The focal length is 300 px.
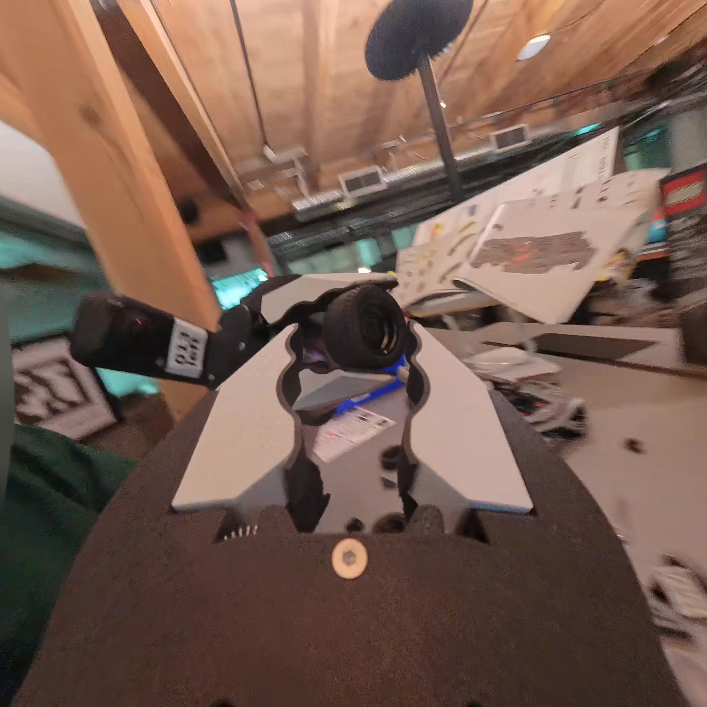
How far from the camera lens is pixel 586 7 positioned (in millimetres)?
3391

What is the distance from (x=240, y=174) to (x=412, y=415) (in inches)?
220.84

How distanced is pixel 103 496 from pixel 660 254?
222.1 centimetres

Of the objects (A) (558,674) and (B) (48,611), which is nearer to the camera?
(A) (558,674)

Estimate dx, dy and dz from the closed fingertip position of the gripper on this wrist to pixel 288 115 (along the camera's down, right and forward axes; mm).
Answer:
(-2940, -807, 3529)

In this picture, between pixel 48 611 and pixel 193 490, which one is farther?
pixel 48 611

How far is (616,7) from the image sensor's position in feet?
11.544

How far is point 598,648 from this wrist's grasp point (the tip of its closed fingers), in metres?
0.129

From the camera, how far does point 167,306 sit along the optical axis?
777 mm

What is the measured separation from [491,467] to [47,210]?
11.662 ft

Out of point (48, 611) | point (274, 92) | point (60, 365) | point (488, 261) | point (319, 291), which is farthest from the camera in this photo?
point (274, 92)

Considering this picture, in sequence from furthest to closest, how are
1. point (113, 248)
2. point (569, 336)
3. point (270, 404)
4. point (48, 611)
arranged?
point (113, 248)
point (569, 336)
point (48, 611)
point (270, 404)

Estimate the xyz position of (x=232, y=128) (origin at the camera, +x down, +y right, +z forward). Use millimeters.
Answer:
(-2714, -1460, 3580)

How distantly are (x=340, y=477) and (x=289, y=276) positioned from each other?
341 millimetres

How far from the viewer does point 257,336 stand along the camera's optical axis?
0.215m

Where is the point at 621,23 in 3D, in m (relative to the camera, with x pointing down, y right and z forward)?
(-4.164, 3.378, 3.746)

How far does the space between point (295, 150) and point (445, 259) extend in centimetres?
486.2

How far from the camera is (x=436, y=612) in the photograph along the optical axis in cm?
4.4

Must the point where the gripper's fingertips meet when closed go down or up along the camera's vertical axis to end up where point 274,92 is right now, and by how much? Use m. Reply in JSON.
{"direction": "up", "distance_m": 2.852}

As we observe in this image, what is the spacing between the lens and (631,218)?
1.398 ft

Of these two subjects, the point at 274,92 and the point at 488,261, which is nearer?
the point at 488,261

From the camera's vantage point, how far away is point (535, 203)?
547 mm

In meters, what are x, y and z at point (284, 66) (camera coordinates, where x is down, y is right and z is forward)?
(-2.865, -0.690, 2.964)

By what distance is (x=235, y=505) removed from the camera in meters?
0.062

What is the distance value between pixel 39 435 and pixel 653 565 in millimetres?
545

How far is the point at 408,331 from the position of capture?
4.99 inches

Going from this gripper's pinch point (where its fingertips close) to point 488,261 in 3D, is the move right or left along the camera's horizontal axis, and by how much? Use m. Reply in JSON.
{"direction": "right", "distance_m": 0.241}
